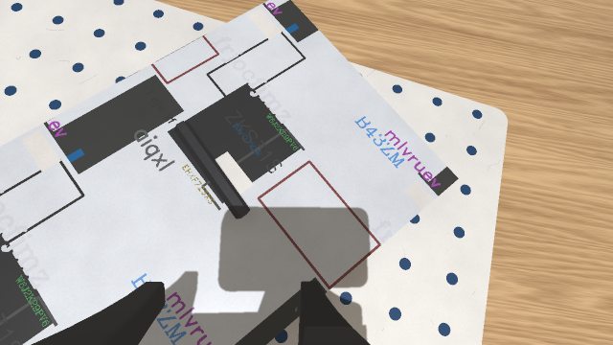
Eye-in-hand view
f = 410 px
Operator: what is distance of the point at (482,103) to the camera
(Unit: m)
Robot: 0.269 m.
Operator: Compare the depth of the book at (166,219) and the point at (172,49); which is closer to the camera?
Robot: The book at (166,219).
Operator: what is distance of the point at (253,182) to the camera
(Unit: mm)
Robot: 216 mm.
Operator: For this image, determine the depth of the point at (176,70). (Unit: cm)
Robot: 23.5 cm.
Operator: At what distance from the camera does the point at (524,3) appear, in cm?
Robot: 30.5 cm.
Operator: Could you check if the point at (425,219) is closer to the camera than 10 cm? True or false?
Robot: False.
